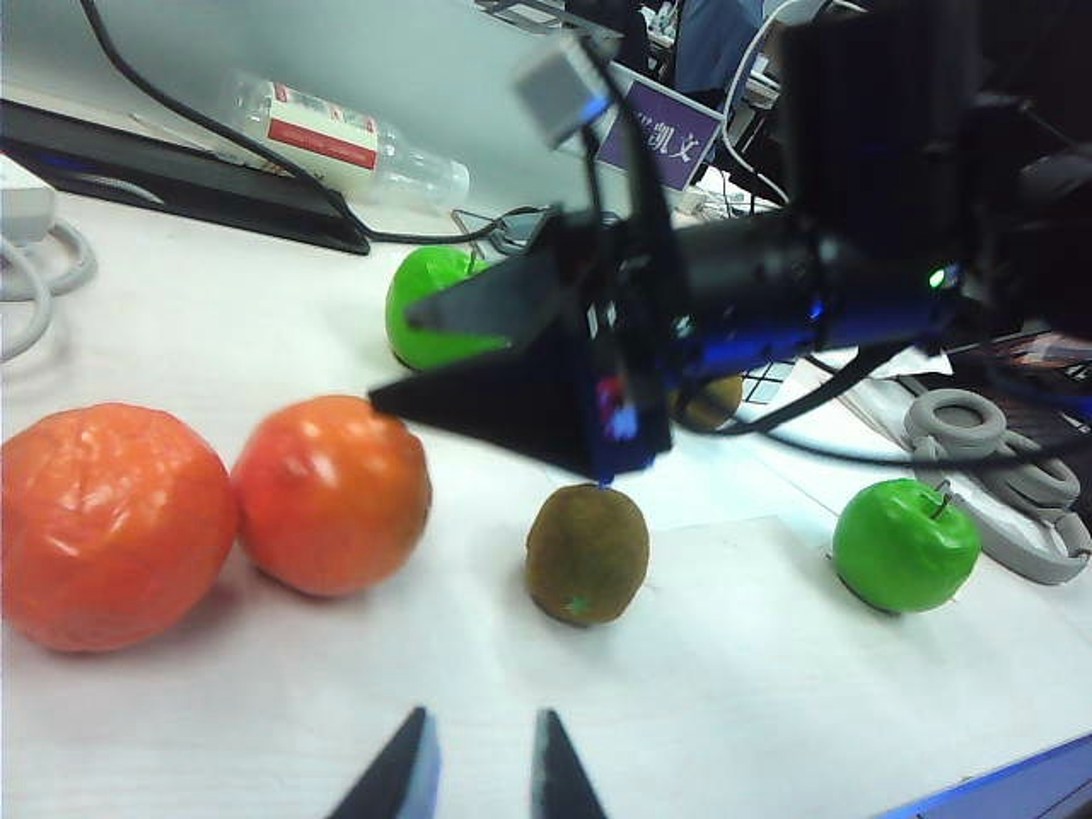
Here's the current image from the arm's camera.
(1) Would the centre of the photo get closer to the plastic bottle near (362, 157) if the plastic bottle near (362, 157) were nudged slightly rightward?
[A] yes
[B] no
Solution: A
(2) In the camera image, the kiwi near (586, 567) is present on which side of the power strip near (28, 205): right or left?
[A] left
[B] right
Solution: B
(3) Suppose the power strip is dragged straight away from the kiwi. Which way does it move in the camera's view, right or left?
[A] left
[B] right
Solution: A
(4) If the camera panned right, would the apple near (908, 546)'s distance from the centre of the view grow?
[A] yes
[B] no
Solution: B
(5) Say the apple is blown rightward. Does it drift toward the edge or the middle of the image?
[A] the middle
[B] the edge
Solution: B
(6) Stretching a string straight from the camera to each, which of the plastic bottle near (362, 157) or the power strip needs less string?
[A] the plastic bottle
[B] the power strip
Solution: B
